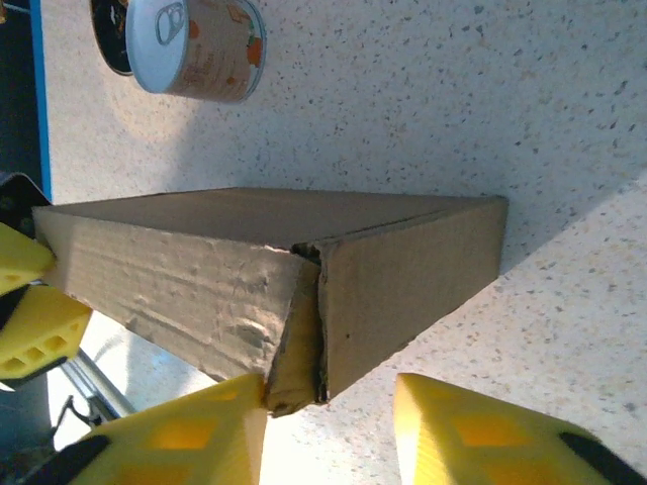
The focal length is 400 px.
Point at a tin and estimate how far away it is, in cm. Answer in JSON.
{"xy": [197, 51], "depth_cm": 24.0}
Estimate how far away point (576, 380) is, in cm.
18.2
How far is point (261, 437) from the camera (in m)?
0.083
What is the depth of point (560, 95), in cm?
17.0
